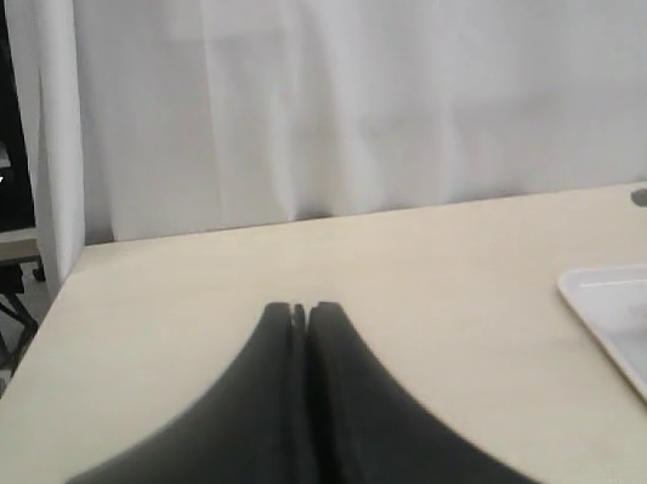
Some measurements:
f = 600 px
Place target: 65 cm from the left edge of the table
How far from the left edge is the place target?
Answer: The place target is 65 cm from the left edge of the table.
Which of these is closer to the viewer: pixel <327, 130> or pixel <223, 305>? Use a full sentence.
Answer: From the camera's viewpoint, the closer of pixel <327, 130> and pixel <223, 305> is pixel <223, 305>.
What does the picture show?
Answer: A dark gripper is held over a pale tabletop, with a white tray partly in view and a pale curtain behind.
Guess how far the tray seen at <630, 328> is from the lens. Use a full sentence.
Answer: The distance from the camera to the tray seen at <630, 328> is 47.8 cm.
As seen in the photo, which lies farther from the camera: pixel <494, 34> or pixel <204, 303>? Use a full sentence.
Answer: From the camera's viewpoint, the farther of pixel <494, 34> and pixel <204, 303> is pixel <494, 34>.
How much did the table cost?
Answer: Can't tell from the photo.
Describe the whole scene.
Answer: A light-coloured table fills most of the view, with the dark fingers of a gripper reaching in from the bottom. A white tray is cut off at the right edge, and a small dark object sits near the table's far right corner. A whitish curtain hangs behind the table, with some dark equipment visible at the far left.
